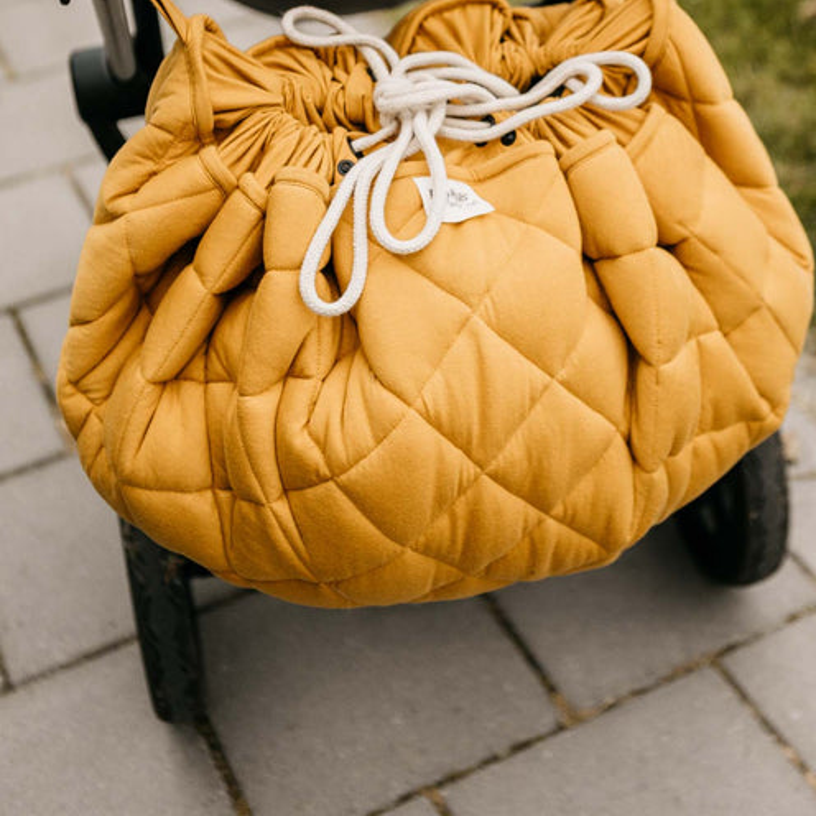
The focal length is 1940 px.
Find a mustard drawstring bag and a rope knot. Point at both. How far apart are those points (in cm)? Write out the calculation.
Mustard drawstring bag: at (433, 290), depth ≈ 118.8 cm
Rope knot: at (426, 120), depth ≈ 125.2 cm
Gap across the image ≈ 10.4 cm
Depth gap = 125.2 - 118.8 = 6.4 cm
Total distance = sqrt(gap across the image^2 + depth gap^2) = sqrt(10.4^2 + 6.4^2) = 12.2 cm
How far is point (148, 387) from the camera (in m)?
1.215
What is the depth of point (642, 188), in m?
1.237
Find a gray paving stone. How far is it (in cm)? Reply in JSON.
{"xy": [644, 617], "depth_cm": 152.1}
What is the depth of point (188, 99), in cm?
122.4
